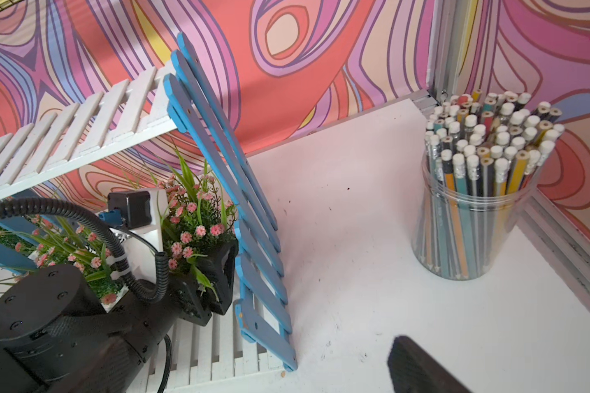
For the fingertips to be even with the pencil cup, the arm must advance 15.5 centimetres.
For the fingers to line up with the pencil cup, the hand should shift 18.6 centimetres to the right.
